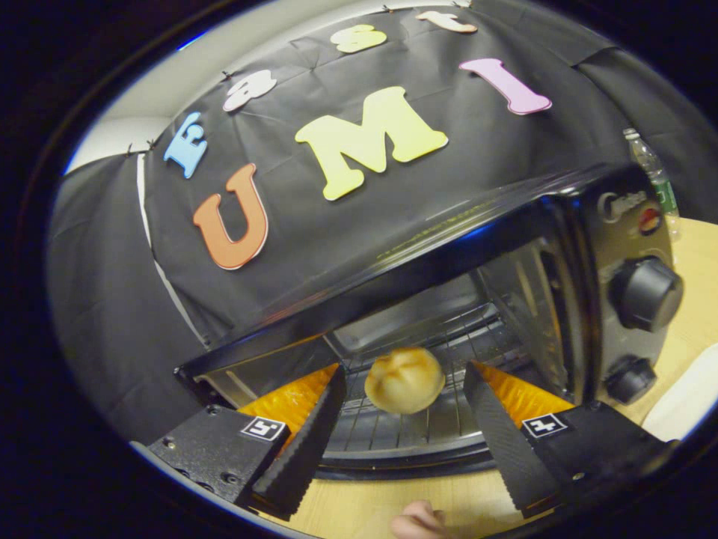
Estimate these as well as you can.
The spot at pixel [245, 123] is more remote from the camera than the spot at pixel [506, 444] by 55 centimetres.
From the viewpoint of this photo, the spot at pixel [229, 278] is 71 centimetres away.
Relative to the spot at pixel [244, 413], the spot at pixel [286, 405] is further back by 2 centimetres.
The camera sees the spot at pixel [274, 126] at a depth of 59 centimetres.
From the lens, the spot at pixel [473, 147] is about 47 centimetres away.
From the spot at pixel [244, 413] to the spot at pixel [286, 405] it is 3 centimetres.
